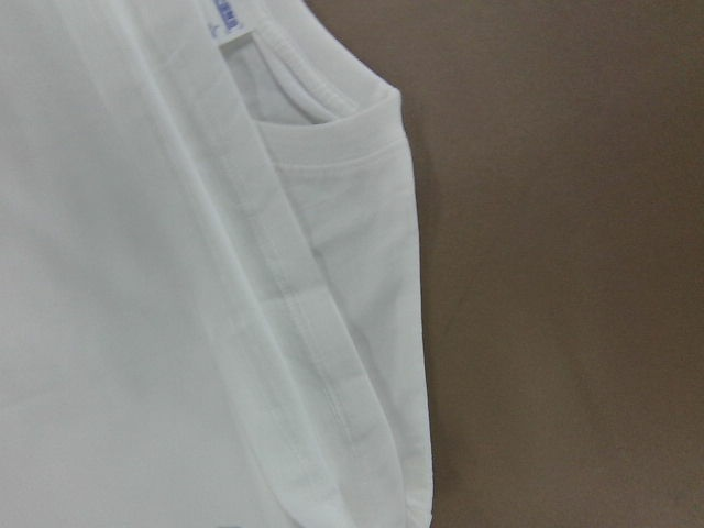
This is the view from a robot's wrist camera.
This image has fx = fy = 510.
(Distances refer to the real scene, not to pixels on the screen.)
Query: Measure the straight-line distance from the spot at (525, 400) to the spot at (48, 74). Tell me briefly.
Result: Just about 30.4 cm.
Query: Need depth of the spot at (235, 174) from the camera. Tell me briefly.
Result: About 26.1 cm from the camera.
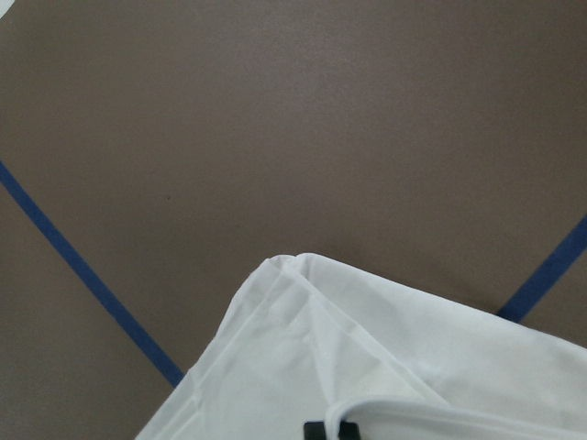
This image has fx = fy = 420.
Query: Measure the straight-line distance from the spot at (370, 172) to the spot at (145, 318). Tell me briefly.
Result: Just about 15.8 cm.
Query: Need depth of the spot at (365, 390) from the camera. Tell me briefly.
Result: About 21.0 cm from the camera.
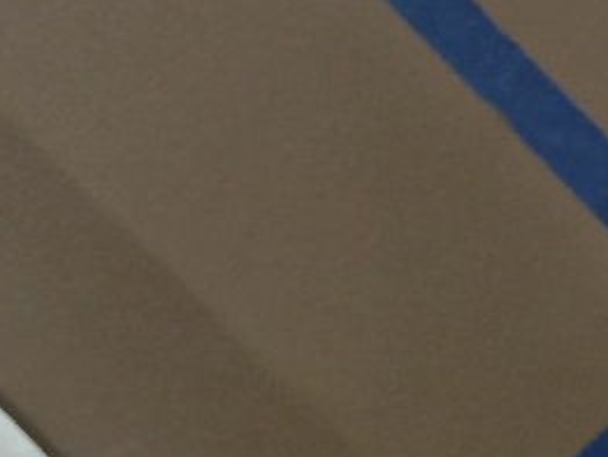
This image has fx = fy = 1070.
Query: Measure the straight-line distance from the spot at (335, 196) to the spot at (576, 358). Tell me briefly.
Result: Just about 4.7 cm.
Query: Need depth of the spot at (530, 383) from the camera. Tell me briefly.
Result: About 17.8 cm from the camera.
